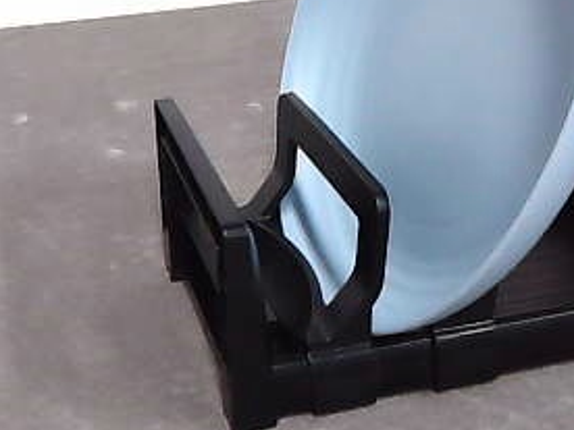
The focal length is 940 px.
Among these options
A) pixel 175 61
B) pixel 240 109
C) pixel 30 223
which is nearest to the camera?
pixel 30 223

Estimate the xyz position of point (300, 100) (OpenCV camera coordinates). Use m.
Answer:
(0.005, -0.044, 0.376)

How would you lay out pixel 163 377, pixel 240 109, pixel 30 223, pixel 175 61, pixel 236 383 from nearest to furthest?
pixel 236 383
pixel 163 377
pixel 30 223
pixel 240 109
pixel 175 61

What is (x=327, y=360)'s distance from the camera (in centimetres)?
32.0

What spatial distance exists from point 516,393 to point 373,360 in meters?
0.054

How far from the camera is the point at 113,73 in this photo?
0.636 m

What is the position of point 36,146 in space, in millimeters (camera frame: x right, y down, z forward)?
(-143, -39, 534)

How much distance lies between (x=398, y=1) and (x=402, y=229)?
0.094 m

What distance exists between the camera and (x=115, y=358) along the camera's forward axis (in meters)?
0.354

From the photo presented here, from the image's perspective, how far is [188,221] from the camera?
1.174 feet

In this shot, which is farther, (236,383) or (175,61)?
(175,61)

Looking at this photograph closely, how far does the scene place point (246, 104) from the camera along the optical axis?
586 mm

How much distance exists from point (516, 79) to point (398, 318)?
0.086 metres

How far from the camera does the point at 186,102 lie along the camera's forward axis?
588 mm

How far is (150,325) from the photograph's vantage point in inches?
14.76

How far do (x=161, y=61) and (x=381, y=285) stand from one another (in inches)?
15.06

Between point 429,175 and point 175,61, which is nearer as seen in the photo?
point 429,175

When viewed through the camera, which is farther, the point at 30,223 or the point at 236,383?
the point at 30,223

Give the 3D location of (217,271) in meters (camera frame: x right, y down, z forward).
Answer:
(-0.022, 0.018, 0.297)

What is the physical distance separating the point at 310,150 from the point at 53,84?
317mm

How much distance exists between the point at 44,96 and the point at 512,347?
14.64 inches

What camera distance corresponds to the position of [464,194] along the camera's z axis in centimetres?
33.1

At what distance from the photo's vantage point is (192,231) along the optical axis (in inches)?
13.62
